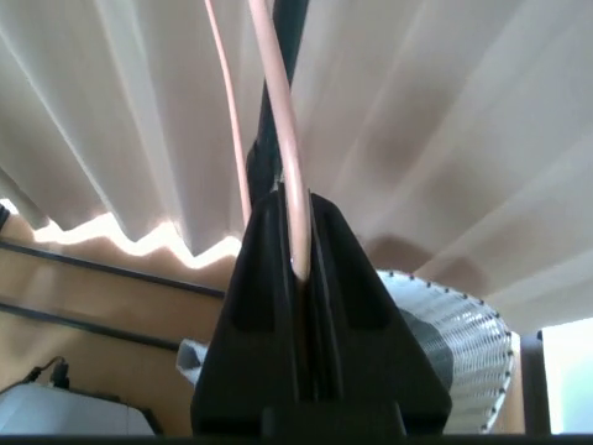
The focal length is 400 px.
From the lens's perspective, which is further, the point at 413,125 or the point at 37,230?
the point at 37,230

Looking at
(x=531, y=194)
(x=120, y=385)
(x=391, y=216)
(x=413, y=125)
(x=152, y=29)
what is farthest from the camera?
(x=120, y=385)

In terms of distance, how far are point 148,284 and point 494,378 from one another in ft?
2.768

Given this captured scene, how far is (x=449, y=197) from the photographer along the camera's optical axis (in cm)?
67.0

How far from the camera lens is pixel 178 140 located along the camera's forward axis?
63.8cm

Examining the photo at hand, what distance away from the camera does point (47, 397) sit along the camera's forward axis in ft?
2.310

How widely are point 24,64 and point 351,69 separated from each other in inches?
17.68

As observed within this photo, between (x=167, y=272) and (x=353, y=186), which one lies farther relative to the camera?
(x=167, y=272)

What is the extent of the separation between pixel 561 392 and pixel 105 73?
123.7cm

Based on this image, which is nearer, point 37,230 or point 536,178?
point 536,178

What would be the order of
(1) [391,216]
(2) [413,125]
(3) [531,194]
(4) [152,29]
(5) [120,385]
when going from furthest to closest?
(5) [120,385] > (1) [391,216] > (3) [531,194] > (2) [413,125] > (4) [152,29]

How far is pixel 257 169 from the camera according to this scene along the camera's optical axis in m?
0.348

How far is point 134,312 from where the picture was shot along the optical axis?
105.7 centimetres

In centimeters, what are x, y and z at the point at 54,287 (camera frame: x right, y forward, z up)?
(-65.8, 104.9, -17.7)

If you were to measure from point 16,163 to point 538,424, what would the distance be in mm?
1406

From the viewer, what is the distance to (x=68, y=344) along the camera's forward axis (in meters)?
0.996

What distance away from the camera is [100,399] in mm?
740

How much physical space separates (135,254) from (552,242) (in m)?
0.992

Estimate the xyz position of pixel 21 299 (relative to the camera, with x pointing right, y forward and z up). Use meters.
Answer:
(-0.736, 1.021, -0.208)

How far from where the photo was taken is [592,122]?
0.501m

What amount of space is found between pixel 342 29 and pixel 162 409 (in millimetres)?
941

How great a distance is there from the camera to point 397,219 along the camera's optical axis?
2.481 ft

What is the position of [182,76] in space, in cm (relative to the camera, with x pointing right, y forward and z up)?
(-15.1, 52.4, 19.5)
